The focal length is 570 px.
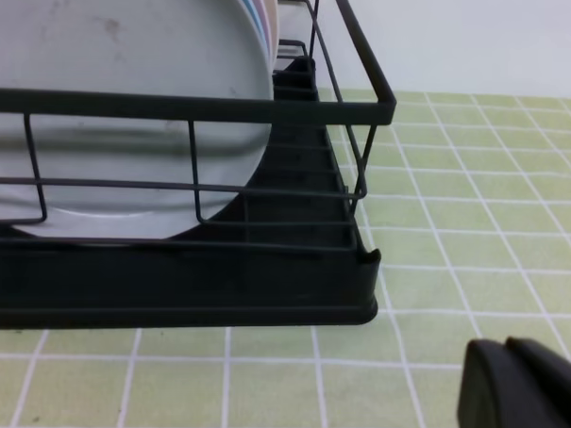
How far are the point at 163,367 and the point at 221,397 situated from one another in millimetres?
36

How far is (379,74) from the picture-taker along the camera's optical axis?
0.990 ft

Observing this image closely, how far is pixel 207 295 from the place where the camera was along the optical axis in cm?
33.6

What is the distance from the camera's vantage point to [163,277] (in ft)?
1.126

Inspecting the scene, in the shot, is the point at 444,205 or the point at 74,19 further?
the point at 444,205

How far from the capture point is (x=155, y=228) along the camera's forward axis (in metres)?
0.375

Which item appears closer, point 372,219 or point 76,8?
point 76,8

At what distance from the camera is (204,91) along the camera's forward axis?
0.339 meters

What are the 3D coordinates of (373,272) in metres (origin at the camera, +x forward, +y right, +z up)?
(0.362, 0.055, -0.037)

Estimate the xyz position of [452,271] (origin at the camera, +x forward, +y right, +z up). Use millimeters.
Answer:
(392, 113, -39)

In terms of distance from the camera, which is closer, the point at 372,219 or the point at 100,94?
the point at 100,94

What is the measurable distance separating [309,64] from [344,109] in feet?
0.978

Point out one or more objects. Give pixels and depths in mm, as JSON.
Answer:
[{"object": "rack", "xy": [177, 271], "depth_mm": 348}]

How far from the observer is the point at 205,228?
0.384 m

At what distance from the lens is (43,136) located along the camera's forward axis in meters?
0.349

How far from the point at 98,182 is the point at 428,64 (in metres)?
0.391

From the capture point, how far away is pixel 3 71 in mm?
322

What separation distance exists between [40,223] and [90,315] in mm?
85
